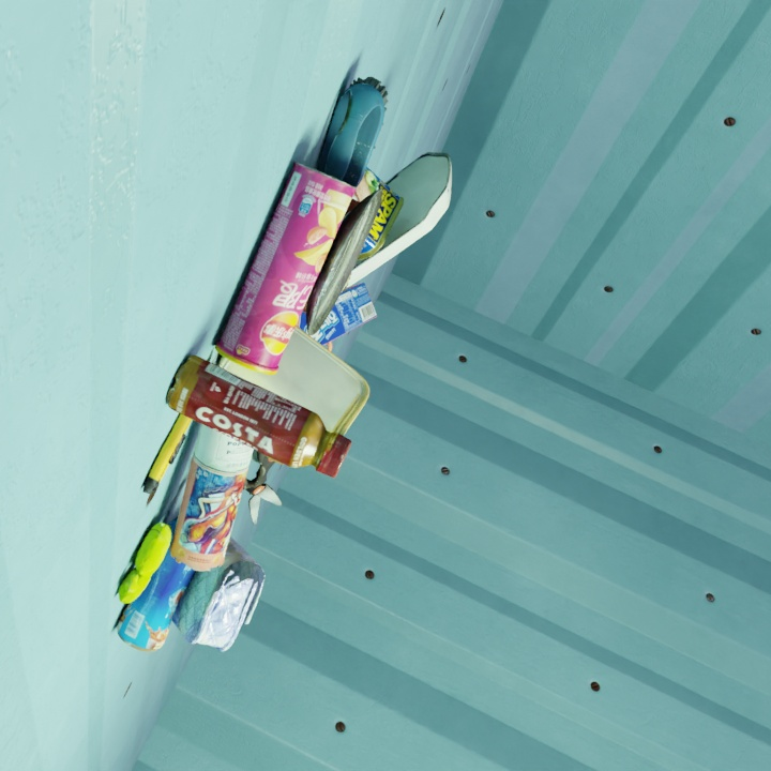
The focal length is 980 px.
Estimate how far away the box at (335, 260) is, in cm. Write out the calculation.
Opposite edges: (370, 194), (311, 328)
Real span across the line of sight ≈ 18.1 cm
Span in pixels = √((370 − 311)² + (328 − 194)²) = 146 px
Depth = focal length × real span ÷ span in pixels = 980 × 18.1 ÷ 146 = 121.5 cm
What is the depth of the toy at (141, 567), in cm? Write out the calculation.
Opposite edges: (165, 522), (124, 604)
Real span across the line of sight ≈ 10.9 cm
Span in pixels = √((165 − 124)² + (604 − 522)²) = 92 px
Depth = focal length × real span ÷ span in pixels = 980 × 10.9 ÷ 92 = 116.1 cm
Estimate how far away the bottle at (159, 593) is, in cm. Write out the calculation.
Opposite edges: (177, 560), (132, 647)
Real span across the line of sight ≈ 12.6 cm
Span in pixels = √((177 − 132)² + (647 − 560)²) = 98 px
Depth = focal length × real span ÷ span in pixels = 980 × 12.6 ÷ 98 = 126.0 cm
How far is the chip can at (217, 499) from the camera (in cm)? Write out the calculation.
Opposite edges: (225, 434), (194, 570)
Real span across the line of sight ≈ 16.5 cm
Span in pixels = √((225 − 194)² + (570 − 434)²) = 139 px
Depth = focal length × real span ÷ span in pixels = 980 × 16.5 ÷ 139 = 116.3 cm
